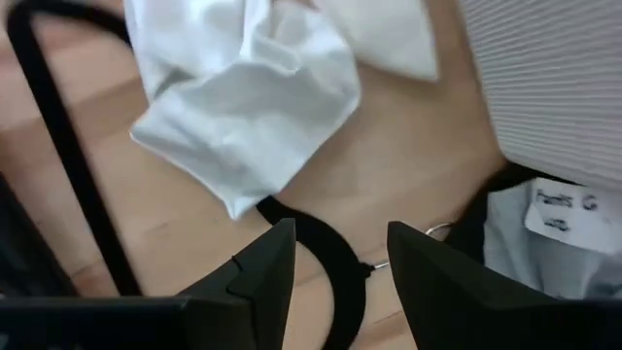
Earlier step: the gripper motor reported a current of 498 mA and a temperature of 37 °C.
Quick one: depth of the small white cloth seen at [243, 97] (inches)?
7.0
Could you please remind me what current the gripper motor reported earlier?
The gripper motor reported a current of 498 mA.
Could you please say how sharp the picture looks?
The picture is rather soft and blurry, so fine details are hard to make out.
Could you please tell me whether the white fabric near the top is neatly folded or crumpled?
Crumpled
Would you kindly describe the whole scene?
Pale, crumpled pieces of fabric lie on a light wooden surface, along with a curved black item and a thin metal piece. A ribbed, pale object fills the upper right, and a fabric piece with a printed white label sits below it. Dark gripper fingers reach in from the bottom edge, and a black bar runs down the left side.
